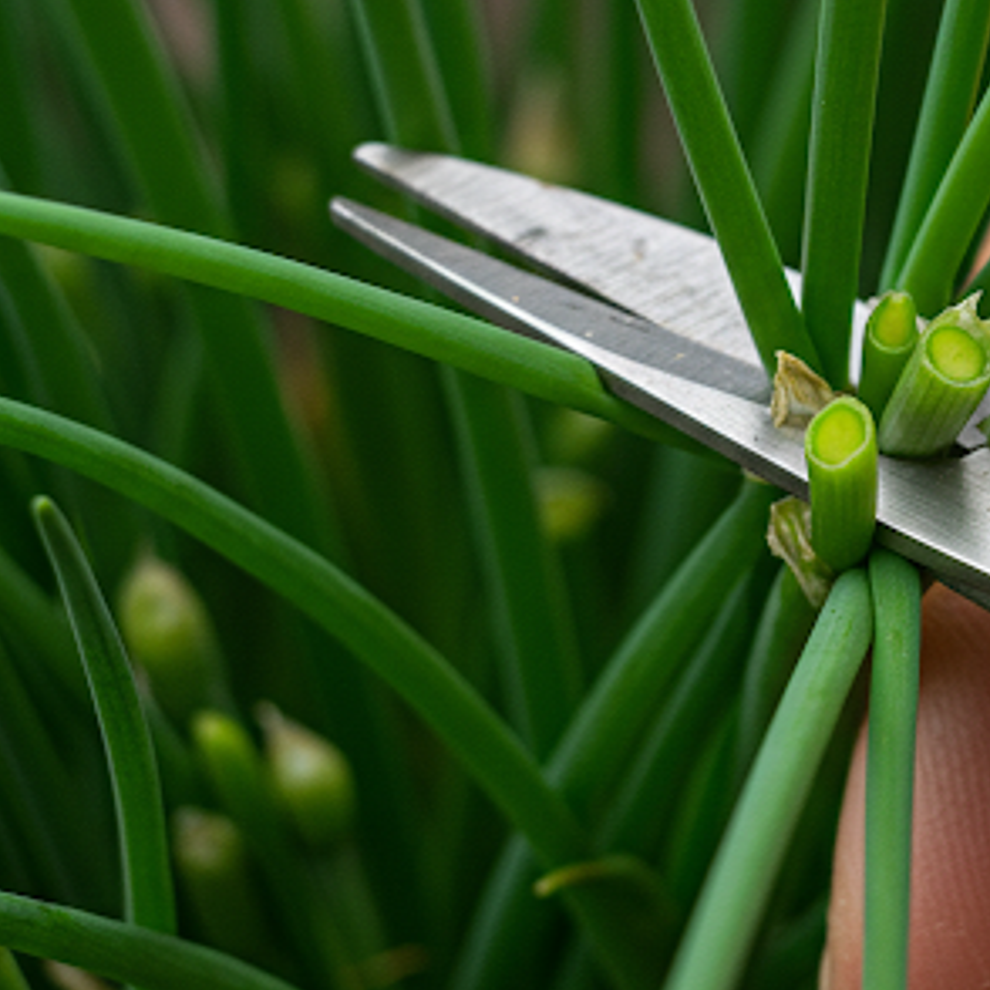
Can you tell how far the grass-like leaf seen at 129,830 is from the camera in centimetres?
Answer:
around 12.8cm
